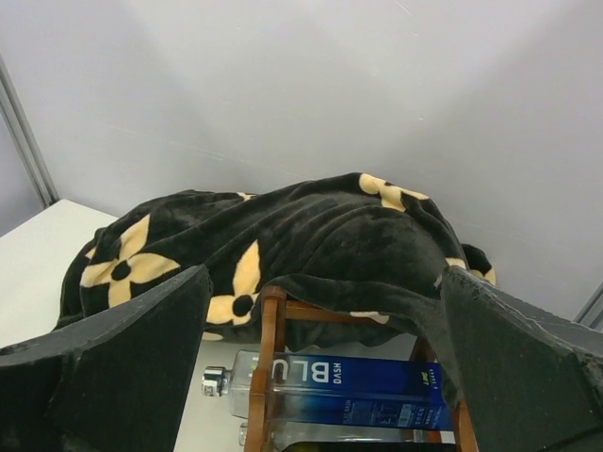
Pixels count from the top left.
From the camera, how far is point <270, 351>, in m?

About 0.450 meters.

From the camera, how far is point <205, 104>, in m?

About 0.731 meters.

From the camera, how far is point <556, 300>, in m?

About 0.687 meters.

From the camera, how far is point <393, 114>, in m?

About 0.610 meters.

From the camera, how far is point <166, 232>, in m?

About 0.609 meters.

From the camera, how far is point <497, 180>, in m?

About 0.604 meters.

